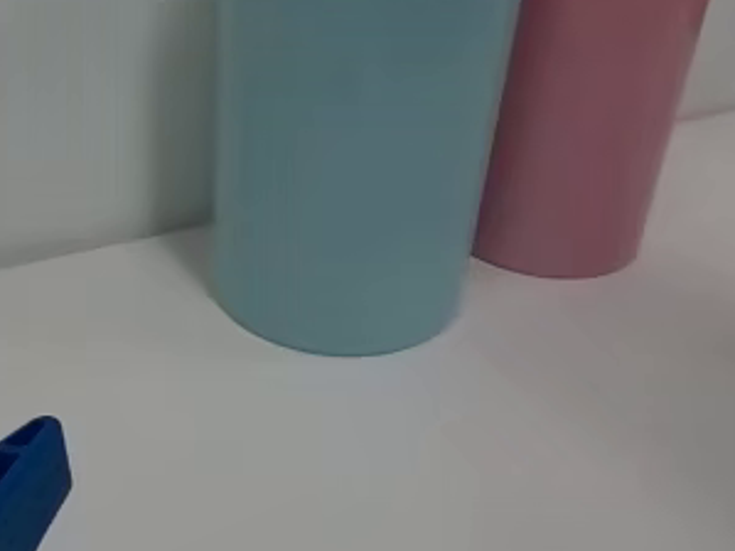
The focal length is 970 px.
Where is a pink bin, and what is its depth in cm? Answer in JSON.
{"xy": [610, 20], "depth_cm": 53.7}
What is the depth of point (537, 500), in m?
0.42
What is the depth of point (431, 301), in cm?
51.6
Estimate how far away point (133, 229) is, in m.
0.58
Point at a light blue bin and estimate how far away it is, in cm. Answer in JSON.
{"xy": [360, 79], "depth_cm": 44.0}
